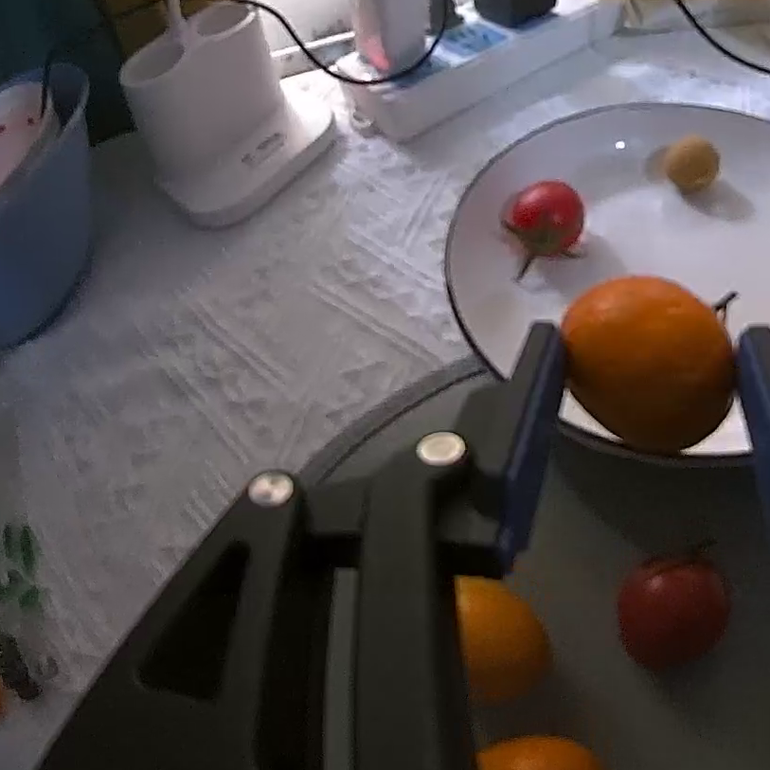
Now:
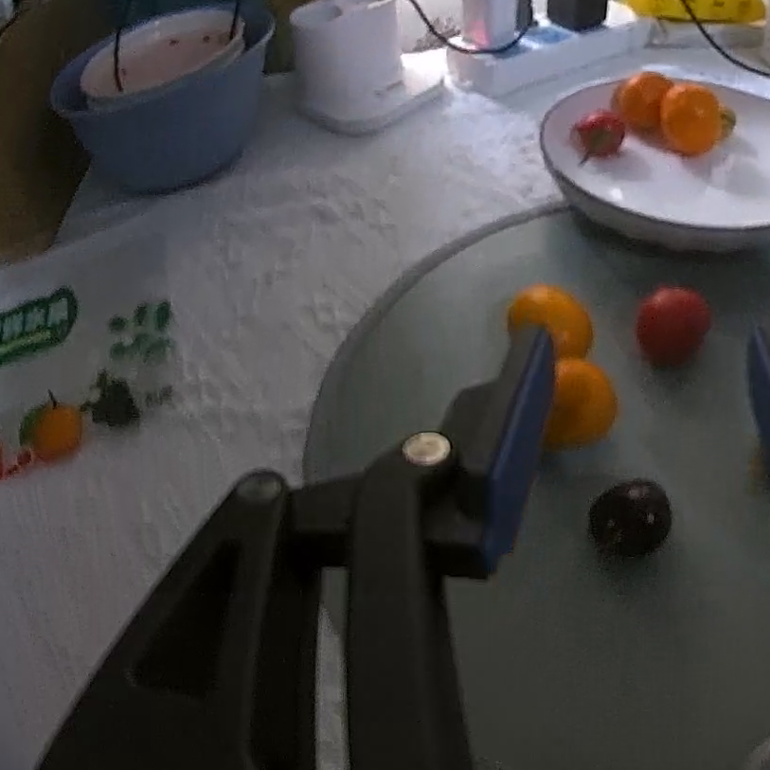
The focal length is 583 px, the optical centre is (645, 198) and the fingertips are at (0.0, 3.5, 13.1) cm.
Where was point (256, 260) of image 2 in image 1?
[106, 460]
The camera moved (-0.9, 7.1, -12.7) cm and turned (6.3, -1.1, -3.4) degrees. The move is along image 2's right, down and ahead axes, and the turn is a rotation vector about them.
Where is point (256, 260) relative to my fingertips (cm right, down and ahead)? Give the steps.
In image 1: (106, 460)
Lens distortion: too large to triangulate
Depth ~ 25.0 cm
Right of the camera ~ -20.0 cm
Down from the camera ~ 3.2 cm
Offset = (right, down, depth) - fingertips = (-20.0, 3.2, 25.0) - (0.0, 3.5, 13.1) = (-20.0, -0.3, 11.9) cm
Between the fingers? no
